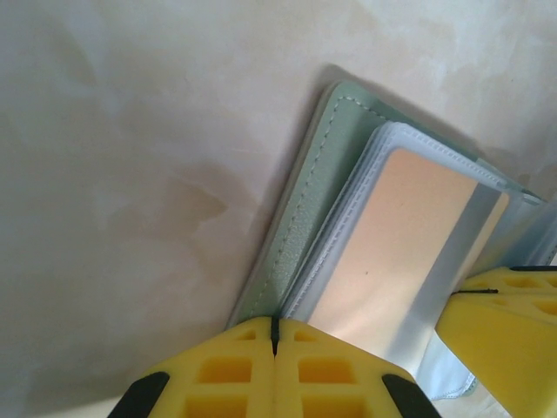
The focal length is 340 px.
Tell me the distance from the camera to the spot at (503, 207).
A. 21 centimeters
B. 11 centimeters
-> B. 11 centimeters
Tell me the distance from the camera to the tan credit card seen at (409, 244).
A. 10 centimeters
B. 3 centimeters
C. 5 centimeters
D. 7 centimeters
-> A. 10 centimeters
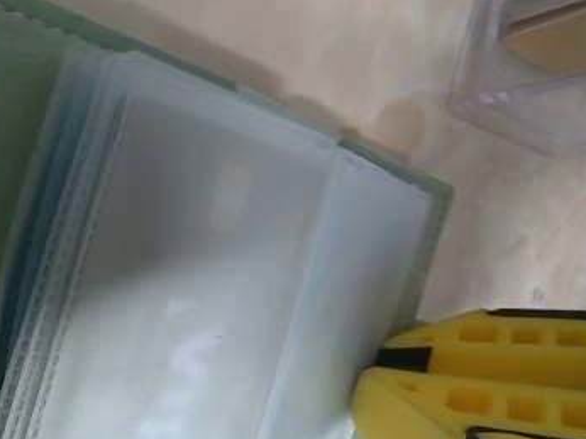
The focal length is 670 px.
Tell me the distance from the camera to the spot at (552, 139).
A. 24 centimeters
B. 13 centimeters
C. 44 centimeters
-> A. 24 centimeters
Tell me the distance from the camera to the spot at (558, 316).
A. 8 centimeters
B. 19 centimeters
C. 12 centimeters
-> B. 19 centimeters
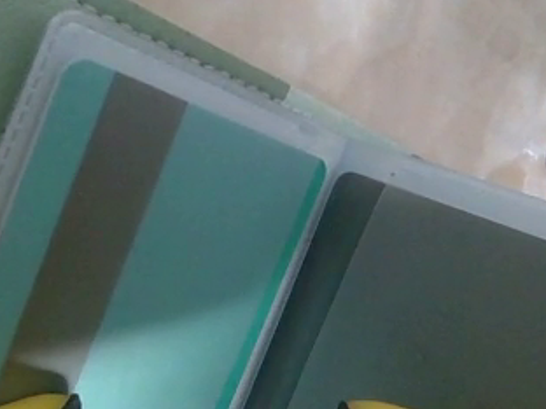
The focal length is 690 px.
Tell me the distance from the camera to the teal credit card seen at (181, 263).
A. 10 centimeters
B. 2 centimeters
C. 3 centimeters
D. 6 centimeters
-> A. 10 centimeters
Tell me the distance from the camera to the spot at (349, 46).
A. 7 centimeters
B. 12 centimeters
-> B. 12 centimeters
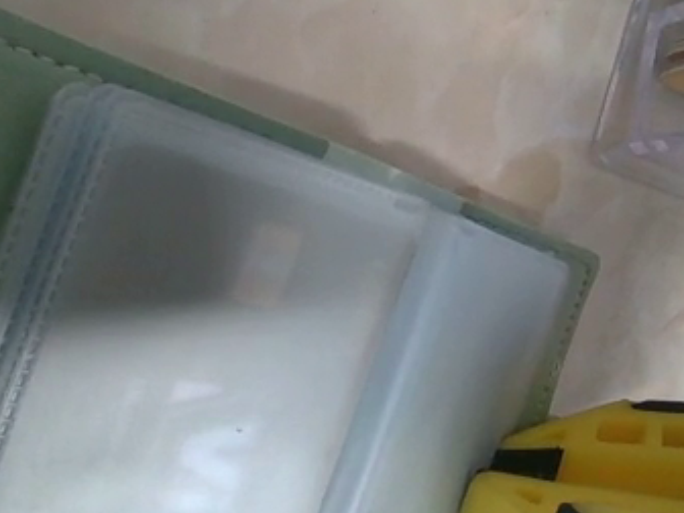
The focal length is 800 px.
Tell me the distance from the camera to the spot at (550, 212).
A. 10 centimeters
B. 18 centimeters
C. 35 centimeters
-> B. 18 centimeters
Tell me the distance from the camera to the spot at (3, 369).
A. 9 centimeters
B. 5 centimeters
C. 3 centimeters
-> A. 9 centimeters
